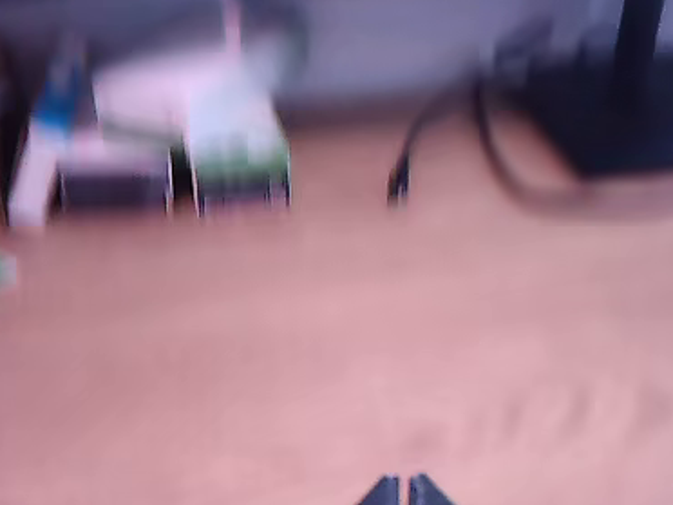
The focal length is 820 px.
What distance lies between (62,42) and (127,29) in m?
0.040

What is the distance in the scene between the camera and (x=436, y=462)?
0.277 metres

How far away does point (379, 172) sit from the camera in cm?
47.0

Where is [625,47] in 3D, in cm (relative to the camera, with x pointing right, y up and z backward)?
(19.5, 13.8, -56.1)

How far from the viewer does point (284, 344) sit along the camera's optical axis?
0.336 meters

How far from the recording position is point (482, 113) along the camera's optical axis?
1.753 ft

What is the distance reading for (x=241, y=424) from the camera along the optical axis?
0.296 meters

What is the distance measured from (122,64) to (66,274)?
0.133 metres

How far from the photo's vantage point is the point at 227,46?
0.483 meters

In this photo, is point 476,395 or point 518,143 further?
point 518,143

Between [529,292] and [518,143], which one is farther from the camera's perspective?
[518,143]

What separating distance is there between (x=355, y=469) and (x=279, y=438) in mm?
31

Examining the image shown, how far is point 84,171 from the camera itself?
420mm

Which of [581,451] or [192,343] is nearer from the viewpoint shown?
[581,451]

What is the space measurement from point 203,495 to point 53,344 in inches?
4.35

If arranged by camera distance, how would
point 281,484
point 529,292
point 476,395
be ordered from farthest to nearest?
point 529,292 > point 476,395 > point 281,484

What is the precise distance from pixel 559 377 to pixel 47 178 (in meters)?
0.267

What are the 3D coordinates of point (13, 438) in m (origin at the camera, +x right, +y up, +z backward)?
(-0.115, -0.067, -0.294)

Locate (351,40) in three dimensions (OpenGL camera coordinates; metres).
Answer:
(0.011, 0.139, -0.556)

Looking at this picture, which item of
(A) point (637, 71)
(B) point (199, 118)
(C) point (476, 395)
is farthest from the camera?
(A) point (637, 71)

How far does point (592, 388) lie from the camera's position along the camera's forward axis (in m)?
0.307

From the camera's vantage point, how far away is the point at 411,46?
0.566 m
